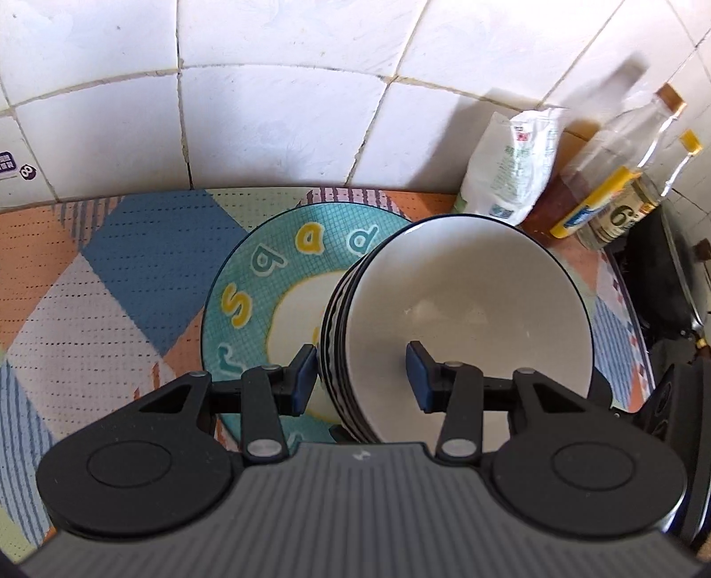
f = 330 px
the point at (435, 107) z distance from camera:
24.0 centimetres
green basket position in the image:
Not in view
estimated depth of the white packet:
25.5 centimetres
the white tiled wall at (275, 102) distance to camera:
20.7 centimetres
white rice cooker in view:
0
oil bottle position in the image:
(604, 187)
